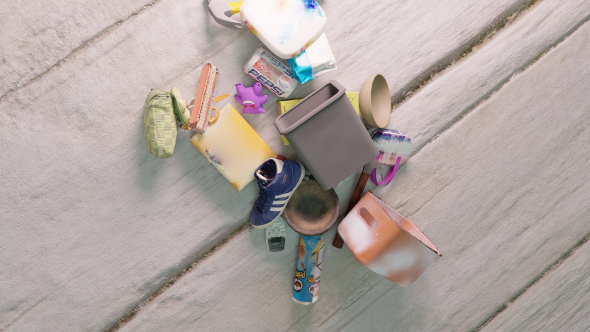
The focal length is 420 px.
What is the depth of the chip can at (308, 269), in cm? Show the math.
Edge pixels: (313, 236), (304, 304)
True size parallel to the image plane ≈ 20.7 cm
Size in the image = √((313 - 304)² + (304 - 236)²) = 69 px
Distance from the camera = focal length × true size / size in the image = 420 × 20.7 / 69 = 126.0 cm
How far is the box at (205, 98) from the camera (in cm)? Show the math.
Edge pixels: (213, 64), (196, 132)
True size parallel to the image plane ≈ 17.7 cm
Size in the image = √((213 - 196)² + (132 - 64)²) = 70 px
Distance from the camera = focal length × true size / size in the image = 420 × 17.7 / 70 = 106.2 cm
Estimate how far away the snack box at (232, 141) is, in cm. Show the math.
Edge pixels: (207, 127), (253, 178)
True size parallel to the image plane ≈ 18.8 cm
Size in the image = √((253 - 207)² + (178 - 127)²) = 69 px
Distance from the camera = focal length × true size / size in the image = 420 × 18.8 / 69 = 114.4 cm
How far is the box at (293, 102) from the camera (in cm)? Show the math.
Edge pixels: (278, 112), (358, 102)
True size parallel to the image plane ≈ 22.5 cm
Size in the image = √((358 - 278)² + (112 - 102)²) = 81 px
Distance from the camera = focal length × true size / size in the image = 420 × 22.5 / 81 = 116.7 cm
